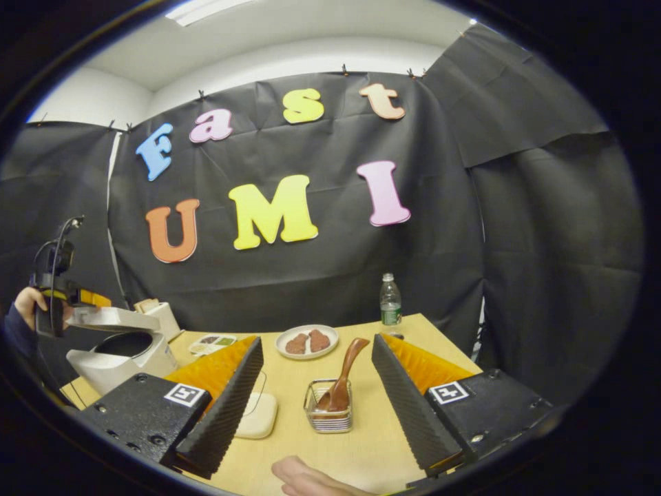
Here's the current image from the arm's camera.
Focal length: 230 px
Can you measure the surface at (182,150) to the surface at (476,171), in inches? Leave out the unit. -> 52.9
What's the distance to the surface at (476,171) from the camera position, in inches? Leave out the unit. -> 29.4
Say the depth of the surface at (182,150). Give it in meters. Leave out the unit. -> 0.786
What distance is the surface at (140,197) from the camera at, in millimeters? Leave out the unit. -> 759
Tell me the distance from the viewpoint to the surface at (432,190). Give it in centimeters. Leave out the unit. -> 83.3
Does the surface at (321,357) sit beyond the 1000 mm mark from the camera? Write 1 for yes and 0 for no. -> 0
